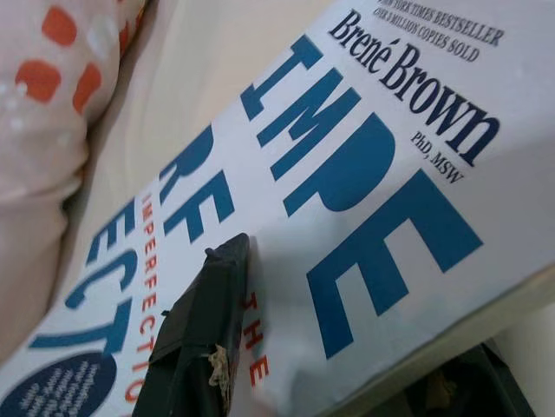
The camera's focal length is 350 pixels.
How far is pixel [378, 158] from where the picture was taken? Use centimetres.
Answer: 10
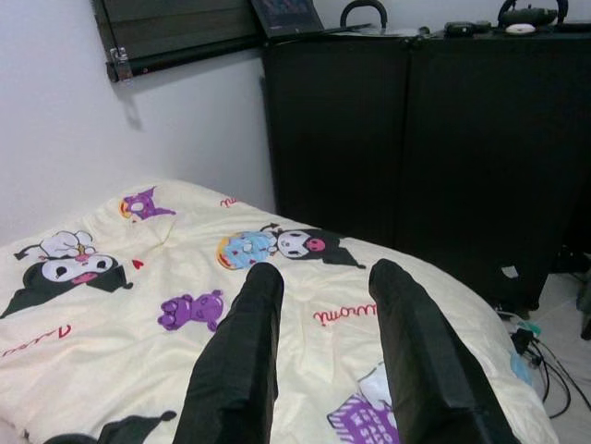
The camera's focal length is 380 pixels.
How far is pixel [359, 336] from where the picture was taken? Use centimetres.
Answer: 57
